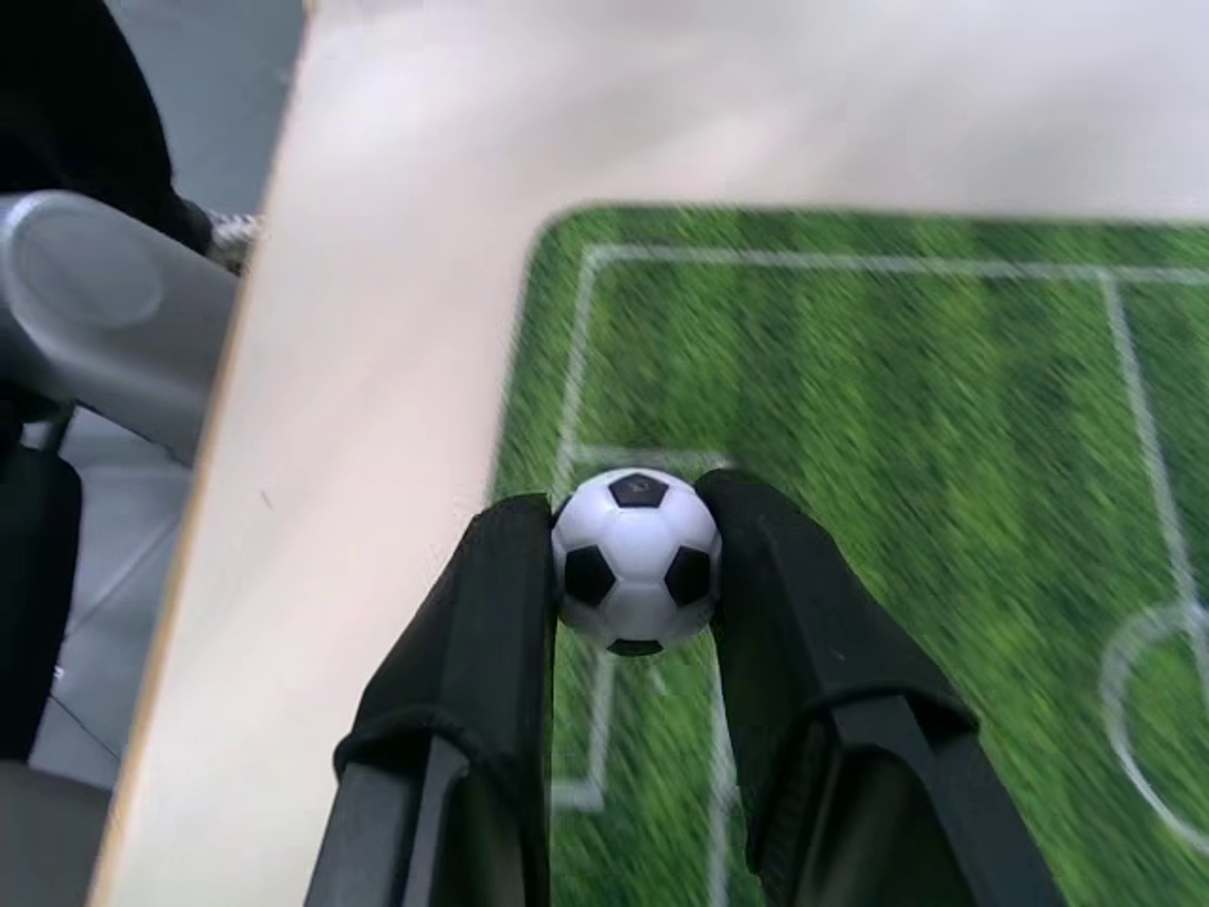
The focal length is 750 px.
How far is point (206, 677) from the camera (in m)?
0.12
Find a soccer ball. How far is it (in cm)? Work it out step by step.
Location: (639, 562)
Edges: (636, 469), (636, 654)
Span in the image = 654 - 469 = 185 px
True span ≈ 2.2 cm
Distance = focal length * true span / span in the image = 750 * 2.2 / 185 = 8.9 cm
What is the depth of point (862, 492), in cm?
12.7
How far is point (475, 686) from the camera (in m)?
0.06
